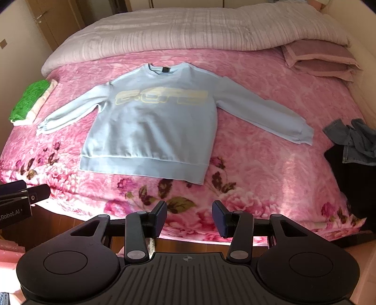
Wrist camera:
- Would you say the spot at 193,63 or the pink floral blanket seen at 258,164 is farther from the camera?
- I'd go with the spot at 193,63.
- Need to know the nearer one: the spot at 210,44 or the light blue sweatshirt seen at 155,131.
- The light blue sweatshirt seen at 155,131 is in front.
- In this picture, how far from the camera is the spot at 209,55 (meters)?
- About 0.757 m.
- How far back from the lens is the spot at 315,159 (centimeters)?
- Somewhere near 48.5 cm.
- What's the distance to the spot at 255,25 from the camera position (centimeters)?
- The depth is 68.6 cm.
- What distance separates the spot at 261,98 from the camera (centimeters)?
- Its depth is about 61.5 cm.
